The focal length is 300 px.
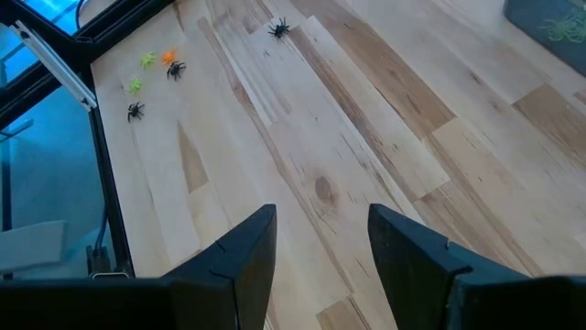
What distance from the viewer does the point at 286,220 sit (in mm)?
319

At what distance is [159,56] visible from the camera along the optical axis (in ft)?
1.583

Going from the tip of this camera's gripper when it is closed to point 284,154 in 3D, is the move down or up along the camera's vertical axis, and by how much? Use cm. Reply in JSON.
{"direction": "up", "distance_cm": 3.0}

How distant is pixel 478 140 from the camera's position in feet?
0.930

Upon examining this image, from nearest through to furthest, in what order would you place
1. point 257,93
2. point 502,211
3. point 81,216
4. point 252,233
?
point 252,233, point 502,211, point 257,93, point 81,216

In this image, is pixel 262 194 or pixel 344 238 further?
pixel 262 194

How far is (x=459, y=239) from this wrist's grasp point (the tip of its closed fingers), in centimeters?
20.7

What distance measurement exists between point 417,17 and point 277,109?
7.81 inches

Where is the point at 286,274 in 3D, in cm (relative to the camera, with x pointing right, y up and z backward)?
(-1.3, -11.1, -30.0)

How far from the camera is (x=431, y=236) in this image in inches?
3.07

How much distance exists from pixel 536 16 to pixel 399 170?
0.697 feet

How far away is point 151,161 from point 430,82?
369mm

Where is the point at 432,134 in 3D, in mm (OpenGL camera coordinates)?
(135, 31, -299)

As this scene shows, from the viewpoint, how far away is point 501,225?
0.837 feet

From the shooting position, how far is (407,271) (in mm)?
76

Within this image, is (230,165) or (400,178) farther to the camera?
(230,165)

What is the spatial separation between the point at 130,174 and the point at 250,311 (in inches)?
16.28

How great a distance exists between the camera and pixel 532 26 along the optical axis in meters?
0.300

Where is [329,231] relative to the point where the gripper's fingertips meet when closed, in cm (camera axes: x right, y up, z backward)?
(2.0, -4.9, -19.2)

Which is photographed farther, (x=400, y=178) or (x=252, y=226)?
(x=400, y=178)

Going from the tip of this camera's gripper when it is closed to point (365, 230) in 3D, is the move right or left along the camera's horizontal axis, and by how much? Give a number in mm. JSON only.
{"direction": "right", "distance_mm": 55}

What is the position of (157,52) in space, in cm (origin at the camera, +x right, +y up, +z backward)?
(-23.5, 18.5, -48.8)

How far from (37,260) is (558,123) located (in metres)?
0.913

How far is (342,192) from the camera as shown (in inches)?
12.21

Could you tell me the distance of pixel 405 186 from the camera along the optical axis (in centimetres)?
29.2

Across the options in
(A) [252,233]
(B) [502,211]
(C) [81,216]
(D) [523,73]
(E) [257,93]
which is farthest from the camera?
(C) [81,216]

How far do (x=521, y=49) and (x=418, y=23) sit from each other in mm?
110
